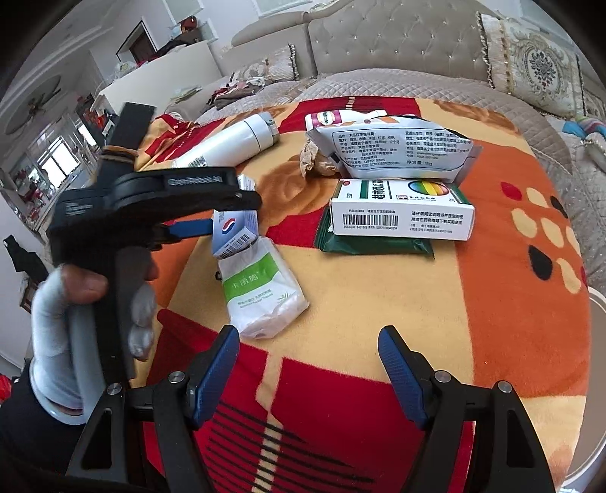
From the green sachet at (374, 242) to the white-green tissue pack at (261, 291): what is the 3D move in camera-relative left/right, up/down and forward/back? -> left 3.2 in, down 1.4 in, back 0.3 in
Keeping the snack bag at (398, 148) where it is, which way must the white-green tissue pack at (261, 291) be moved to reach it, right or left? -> right
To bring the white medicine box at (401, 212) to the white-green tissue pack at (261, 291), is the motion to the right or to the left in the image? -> left
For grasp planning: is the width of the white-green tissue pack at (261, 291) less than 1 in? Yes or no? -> no
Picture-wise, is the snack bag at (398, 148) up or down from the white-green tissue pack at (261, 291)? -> up
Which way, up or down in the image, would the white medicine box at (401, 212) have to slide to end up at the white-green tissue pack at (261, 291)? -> down
